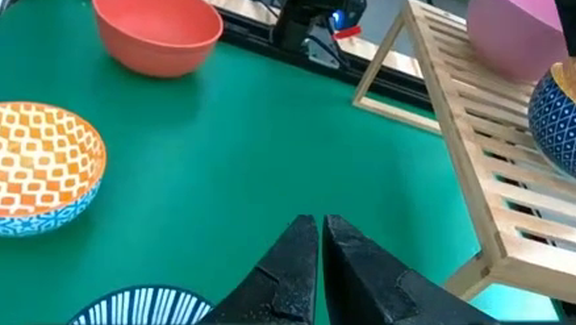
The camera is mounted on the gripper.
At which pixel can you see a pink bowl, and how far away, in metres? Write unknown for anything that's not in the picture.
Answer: 510,21, 0.41 m
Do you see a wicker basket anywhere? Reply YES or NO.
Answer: NO.
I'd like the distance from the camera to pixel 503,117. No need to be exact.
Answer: I'd say 0.38 m.
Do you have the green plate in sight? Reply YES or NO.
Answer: NO.
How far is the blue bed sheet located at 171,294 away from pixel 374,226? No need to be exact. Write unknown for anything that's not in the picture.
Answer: unknown
